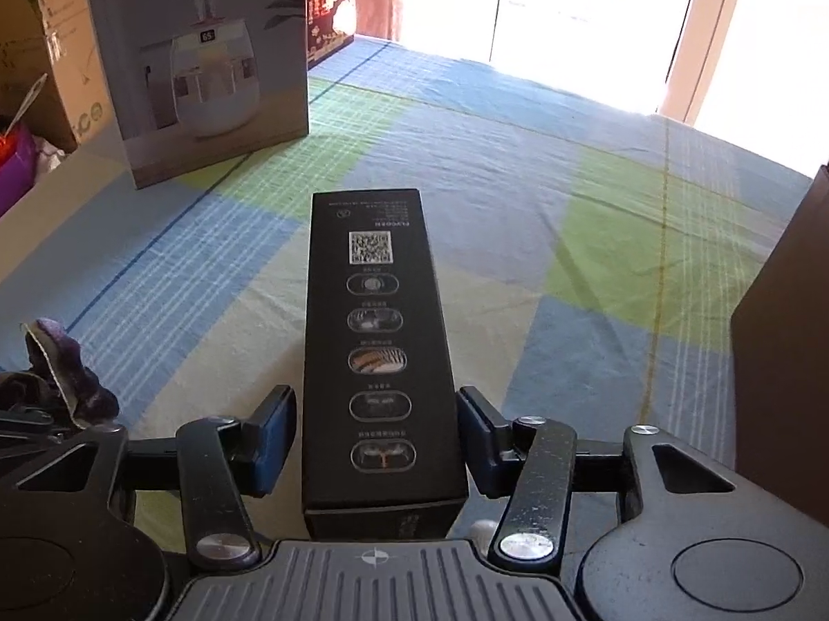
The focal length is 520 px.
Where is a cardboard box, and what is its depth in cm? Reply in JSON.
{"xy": [381, 439], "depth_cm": 11.8}
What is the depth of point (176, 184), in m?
0.33
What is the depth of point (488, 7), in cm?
133.1
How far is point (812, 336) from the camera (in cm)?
16.4
